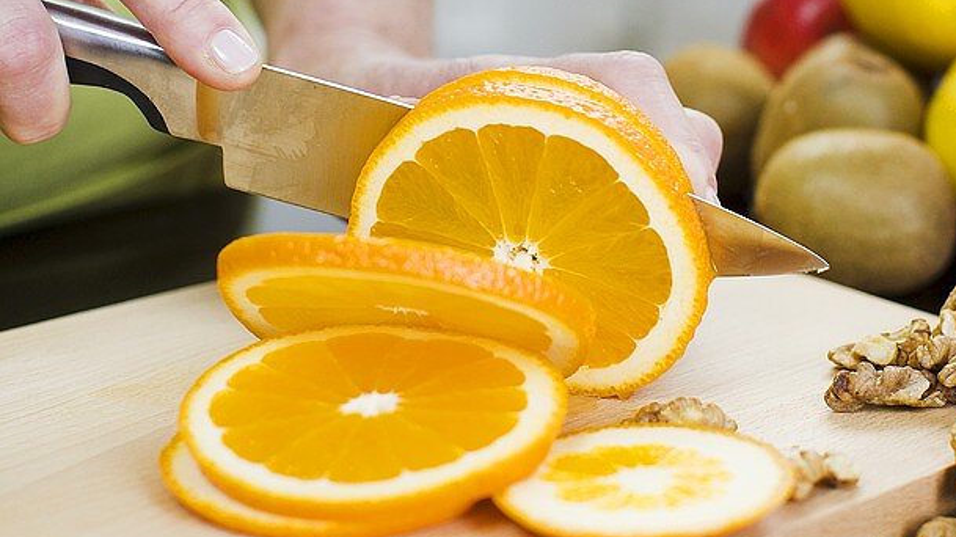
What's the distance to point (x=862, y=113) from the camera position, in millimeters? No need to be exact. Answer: 763
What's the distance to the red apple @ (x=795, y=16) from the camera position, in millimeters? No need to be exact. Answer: 843
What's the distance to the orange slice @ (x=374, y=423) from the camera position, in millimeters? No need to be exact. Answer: 592
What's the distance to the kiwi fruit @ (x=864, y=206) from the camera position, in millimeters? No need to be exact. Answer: 722
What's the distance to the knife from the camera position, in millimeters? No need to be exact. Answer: 679
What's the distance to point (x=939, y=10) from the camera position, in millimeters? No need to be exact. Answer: 790
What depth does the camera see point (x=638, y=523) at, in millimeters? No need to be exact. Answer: 568
